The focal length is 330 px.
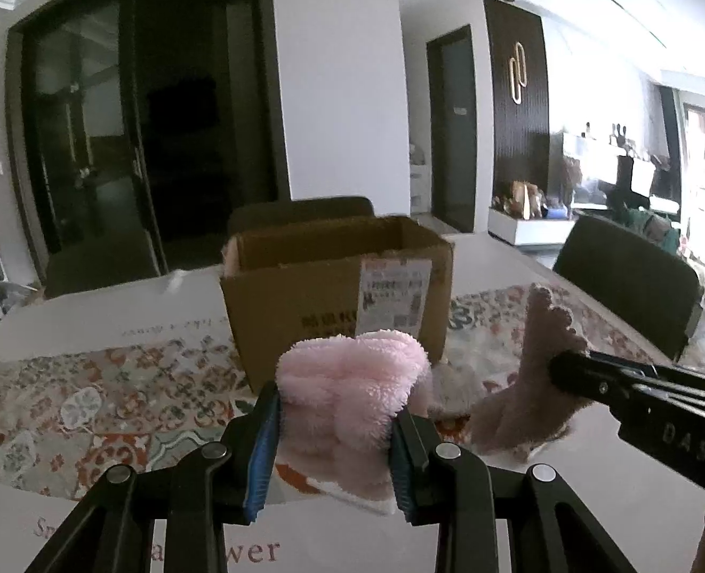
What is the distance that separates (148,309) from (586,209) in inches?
141.46

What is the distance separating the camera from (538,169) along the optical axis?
2557mm

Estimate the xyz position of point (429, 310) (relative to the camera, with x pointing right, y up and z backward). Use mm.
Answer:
(83, -25, -350)

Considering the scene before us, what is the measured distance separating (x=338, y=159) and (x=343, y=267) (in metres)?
1.301

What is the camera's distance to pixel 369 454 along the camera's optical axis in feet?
0.310

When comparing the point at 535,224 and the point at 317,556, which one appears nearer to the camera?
the point at 317,556

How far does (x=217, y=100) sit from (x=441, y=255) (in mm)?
1566

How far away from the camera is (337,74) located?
128.5cm

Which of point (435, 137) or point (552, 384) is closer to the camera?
point (552, 384)

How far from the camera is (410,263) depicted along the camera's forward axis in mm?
319

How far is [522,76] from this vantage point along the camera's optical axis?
205.8cm

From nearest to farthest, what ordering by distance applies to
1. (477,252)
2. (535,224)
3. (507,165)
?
(477,252)
(535,224)
(507,165)

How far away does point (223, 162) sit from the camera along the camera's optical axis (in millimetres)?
1501

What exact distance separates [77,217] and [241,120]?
1068mm

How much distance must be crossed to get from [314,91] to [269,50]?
29.6cm

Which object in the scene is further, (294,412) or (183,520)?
(294,412)

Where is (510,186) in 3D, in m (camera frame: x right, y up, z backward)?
(1.395, 0.892, -2.568)

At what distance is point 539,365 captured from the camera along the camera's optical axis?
148 mm

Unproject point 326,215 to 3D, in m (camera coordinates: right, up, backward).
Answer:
(-0.061, 0.172, -0.782)

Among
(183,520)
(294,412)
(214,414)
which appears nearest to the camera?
(183,520)

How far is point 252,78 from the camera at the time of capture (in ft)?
4.320

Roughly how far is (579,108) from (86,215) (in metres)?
4.070

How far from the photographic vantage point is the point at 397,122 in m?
1.451
